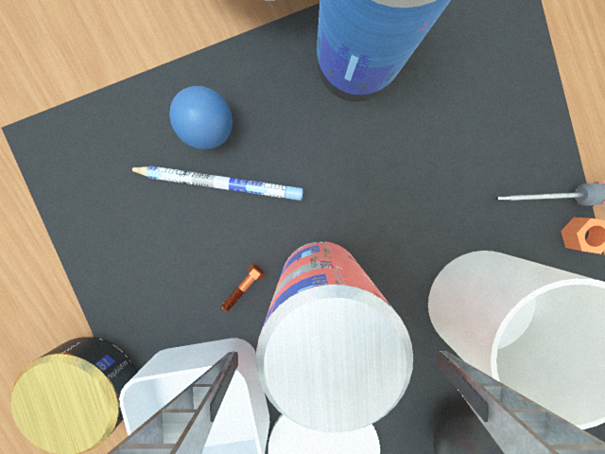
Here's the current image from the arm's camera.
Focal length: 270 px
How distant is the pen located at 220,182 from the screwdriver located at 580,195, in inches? The estimated distance from the pen located at 220,182 to the screwdriver located at 580,195 is 11.0 inches.
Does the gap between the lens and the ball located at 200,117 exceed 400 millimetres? nope
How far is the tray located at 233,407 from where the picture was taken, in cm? From where the picture was taken, the tray located at 233,407 is about 24.3 centimetres away.
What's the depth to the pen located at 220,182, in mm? The range from the camera to the pen located at 220,182 is 216 millimetres.
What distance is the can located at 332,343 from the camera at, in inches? The can located at 332,343 appears at a camera distance of 4.3 inches.
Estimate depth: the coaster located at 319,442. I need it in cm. From the lens, the coaster located at 319,442 is about 24.4 centimetres away.
